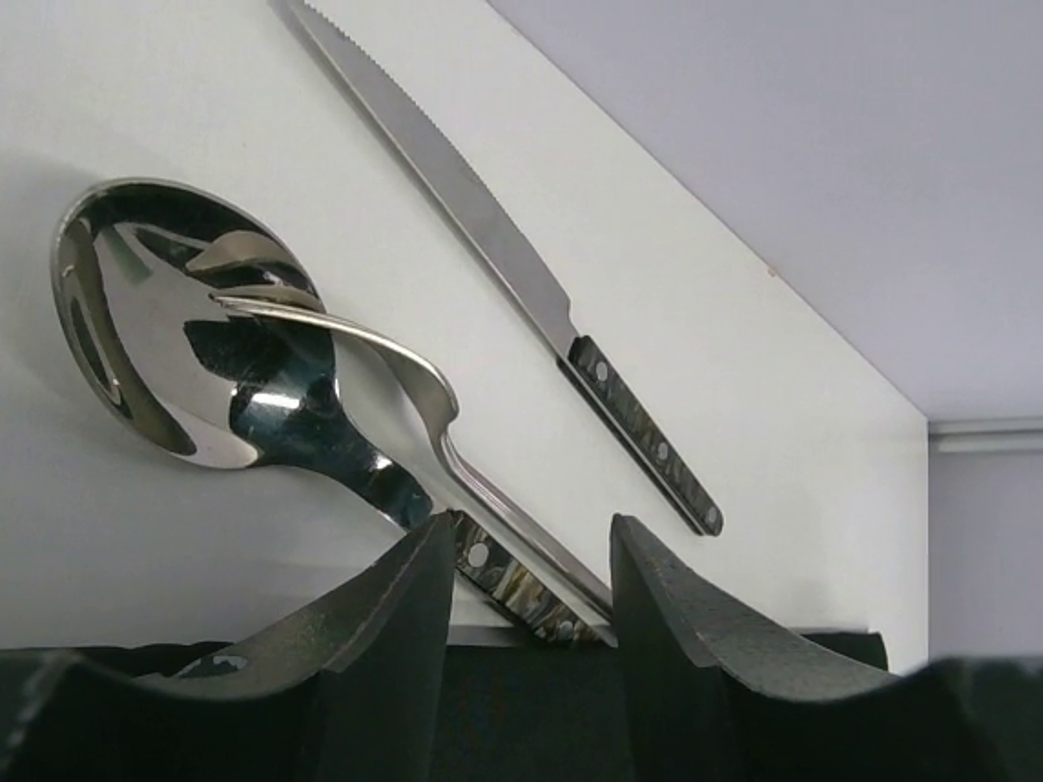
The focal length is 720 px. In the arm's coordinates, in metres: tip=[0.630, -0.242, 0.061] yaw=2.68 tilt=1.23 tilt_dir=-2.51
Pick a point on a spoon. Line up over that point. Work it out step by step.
Spoon: pixel (227, 391)
Going straight down, the gripper lands at: (407, 530)
Offset right in the image ≈ -0.054 m
Offset up in the image ≈ 0.025 m
Image right, in the arm's axes = (cos(yaw), sin(yaw)) = (cos(2.68), sin(2.68)) = (-0.895, 0.445)
Image up, in the arm's axes = (-sin(yaw), cos(yaw)) = (-0.445, -0.895)
Move = offset right · image right + offset up · image up = -0.054 · (-0.895, 0.445) + 0.025 · (-0.445, -0.895) = (0.037, -0.046) m
New position = tip + move = (0.630, -0.242) + (0.037, -0.046) = (0.667, -0.288) m
Length of the move = √(0.037² + (-0.046)²) = 0.059 m
Already lined up (within 0.02 m)? 0.059 ≥ 0.02, so no
